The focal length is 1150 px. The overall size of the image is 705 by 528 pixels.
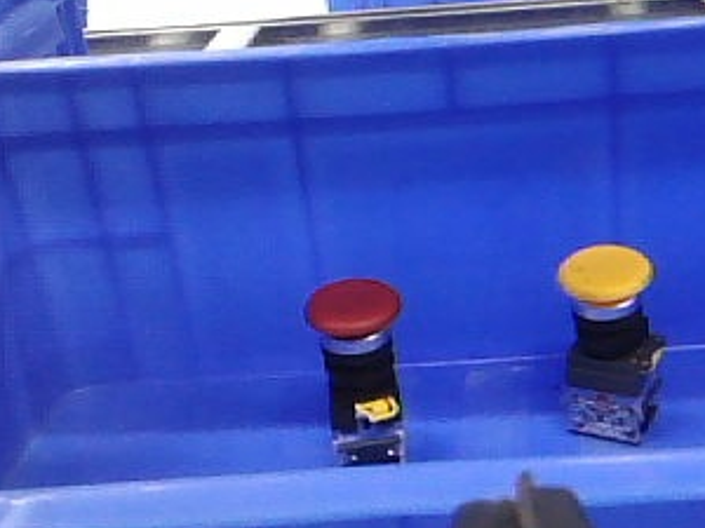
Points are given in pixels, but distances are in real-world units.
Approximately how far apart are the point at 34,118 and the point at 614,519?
0.378 meters

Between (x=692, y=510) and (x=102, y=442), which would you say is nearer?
(x=692, y=510)

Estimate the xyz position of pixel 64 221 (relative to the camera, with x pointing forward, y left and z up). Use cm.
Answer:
(53.6, 12.6, 1.9)

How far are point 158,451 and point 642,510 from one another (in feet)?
1.132

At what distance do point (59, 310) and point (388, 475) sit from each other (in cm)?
36.9

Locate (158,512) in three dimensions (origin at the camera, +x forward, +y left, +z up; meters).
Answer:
(0.214, 0.034, -0.045)

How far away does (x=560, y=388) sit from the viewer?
51.3 cm

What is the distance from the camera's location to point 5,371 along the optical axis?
20.67 inches

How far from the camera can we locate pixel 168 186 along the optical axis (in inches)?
20.57

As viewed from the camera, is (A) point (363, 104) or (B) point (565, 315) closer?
(A) point (363, 104)

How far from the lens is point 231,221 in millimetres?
526

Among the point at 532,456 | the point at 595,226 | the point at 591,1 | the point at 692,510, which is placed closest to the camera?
the point at 692,510

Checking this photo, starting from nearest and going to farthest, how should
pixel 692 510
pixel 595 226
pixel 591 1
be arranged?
pixel 692 510 < pixel 595 226 < pixel 591 1

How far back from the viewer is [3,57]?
2.161ft

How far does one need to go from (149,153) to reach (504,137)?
0.154 metres

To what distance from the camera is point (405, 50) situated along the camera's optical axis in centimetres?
48.2

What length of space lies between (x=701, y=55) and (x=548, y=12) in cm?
65.7

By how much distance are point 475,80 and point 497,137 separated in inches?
1.05

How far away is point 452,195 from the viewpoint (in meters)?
0.507

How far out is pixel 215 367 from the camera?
1.835 ft

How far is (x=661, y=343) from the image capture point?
464 mm

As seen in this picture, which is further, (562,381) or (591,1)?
(591,1)

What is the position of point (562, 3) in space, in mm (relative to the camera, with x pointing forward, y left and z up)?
(1111, -205, 256)
